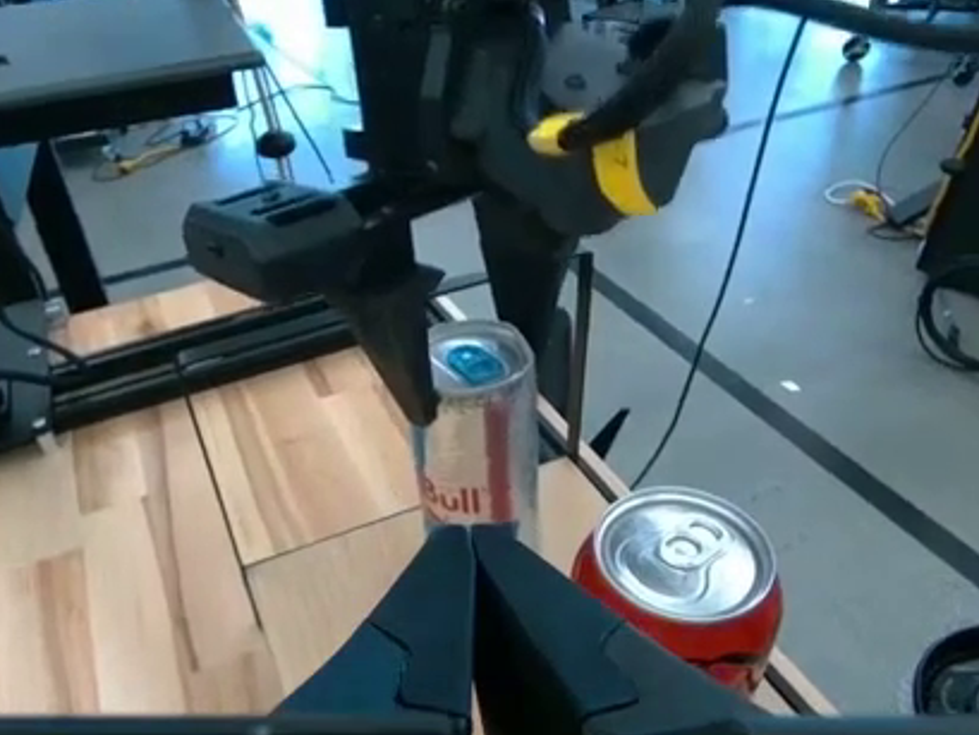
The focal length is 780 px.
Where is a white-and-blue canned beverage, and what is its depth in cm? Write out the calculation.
Location: (475, 448)
Edge pixels: (415, 435), (537, 435)
Span in the image = 537 - 415 = 122 px
Physical span ~ 4.9 cm
Depth = focal length * physical span / span in the image = 780 * 4.9 / 122 = 31.3 cm
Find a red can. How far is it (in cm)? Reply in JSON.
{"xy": [678, 561], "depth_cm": 23.8}
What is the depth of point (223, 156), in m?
3.553
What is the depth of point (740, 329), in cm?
211.9
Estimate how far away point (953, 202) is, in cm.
195.3
